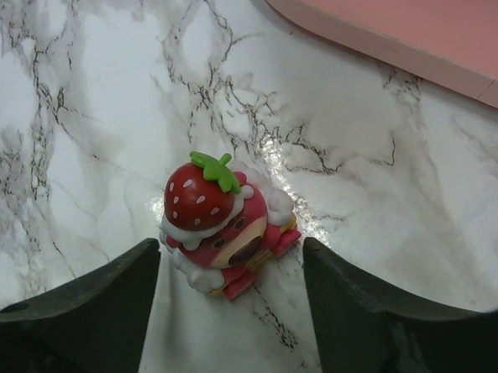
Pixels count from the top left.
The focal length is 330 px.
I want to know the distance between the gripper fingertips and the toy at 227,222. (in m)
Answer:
around 0.047 m
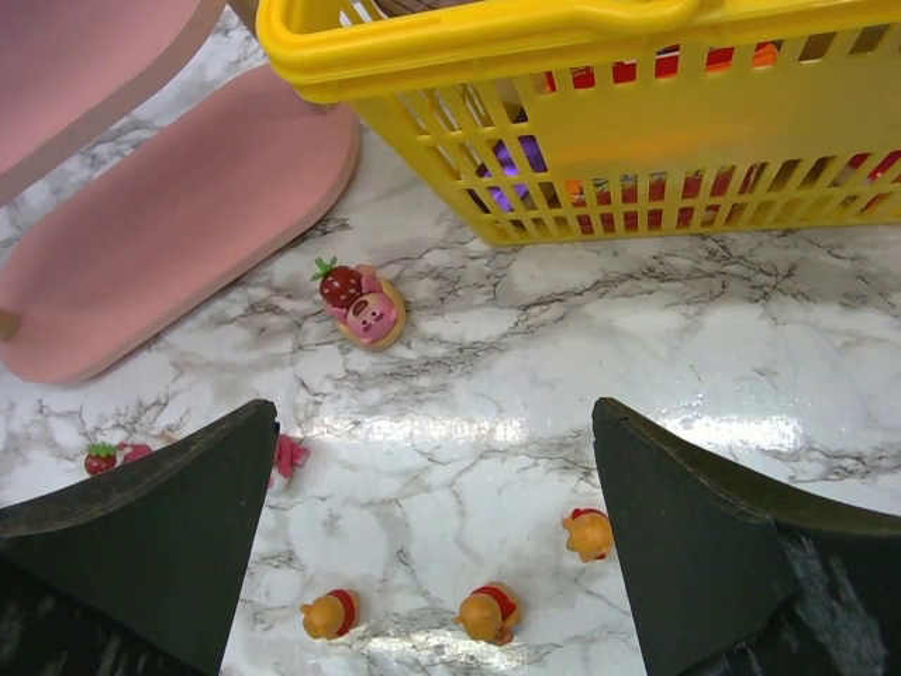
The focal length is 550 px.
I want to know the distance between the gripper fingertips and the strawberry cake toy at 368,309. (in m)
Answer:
around 0.257 m
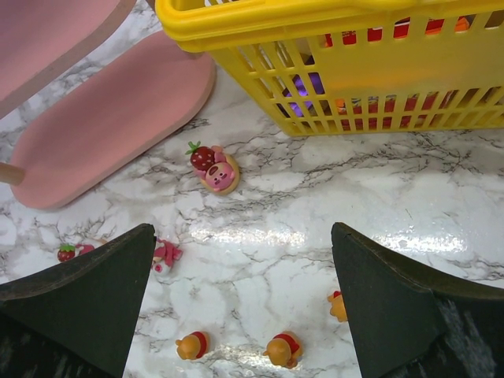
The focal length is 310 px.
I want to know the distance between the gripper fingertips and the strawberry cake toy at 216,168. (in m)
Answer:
around 0.245 m
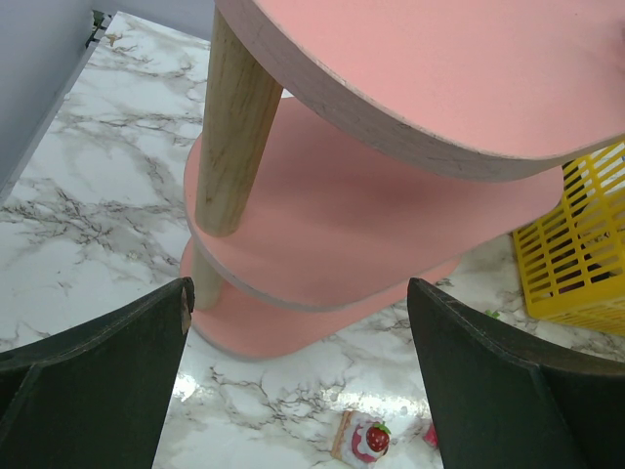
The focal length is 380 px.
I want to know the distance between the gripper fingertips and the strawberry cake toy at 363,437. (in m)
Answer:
around 0.268 m
